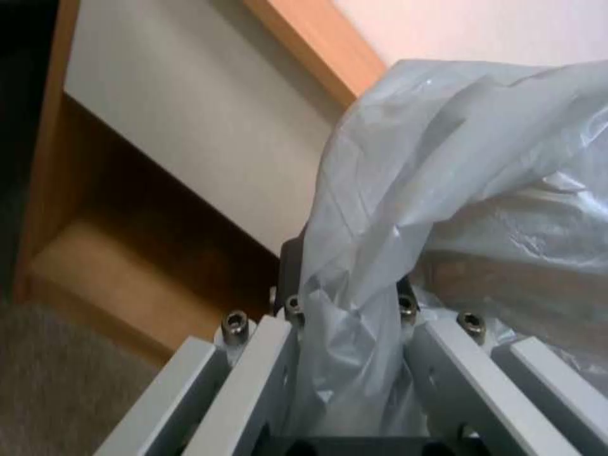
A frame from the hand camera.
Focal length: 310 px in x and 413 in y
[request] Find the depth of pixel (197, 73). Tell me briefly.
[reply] Somewhere near 266 millimeters.
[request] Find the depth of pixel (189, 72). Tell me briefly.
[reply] Looks like 266 millimeters.
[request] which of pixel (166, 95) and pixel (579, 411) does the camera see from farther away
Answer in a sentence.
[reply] It's pixel (166, 95).
